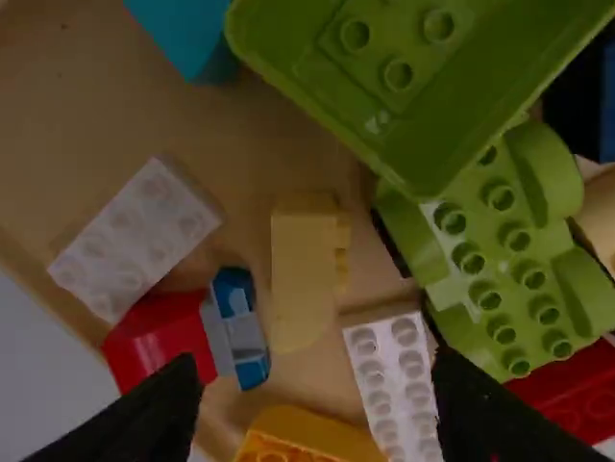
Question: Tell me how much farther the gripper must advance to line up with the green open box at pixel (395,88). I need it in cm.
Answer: In the pointing direction, the distance still to close between the jaws and the green open box at pixel (395,88) is 5 centimetres.

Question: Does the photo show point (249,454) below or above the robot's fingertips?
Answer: In the photo, point (249,454) is below the robot's fingertips.

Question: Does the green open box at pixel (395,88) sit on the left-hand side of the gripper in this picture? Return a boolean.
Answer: False

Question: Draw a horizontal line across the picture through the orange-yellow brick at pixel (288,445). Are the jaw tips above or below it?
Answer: In the picture, the jaw tips are above the orange-yellow brick at pixel (288,445).

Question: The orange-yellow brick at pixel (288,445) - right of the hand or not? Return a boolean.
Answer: False

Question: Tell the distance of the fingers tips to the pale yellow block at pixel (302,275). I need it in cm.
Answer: The gap between the jaw tips and the pale yellow block at pixel (302,275) is about 3 centimetres.

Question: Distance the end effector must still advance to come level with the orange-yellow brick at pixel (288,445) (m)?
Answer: The fingertips would come level with the orange-yellow brick at pixel (288,445) after a forward move of 0.03 metres.

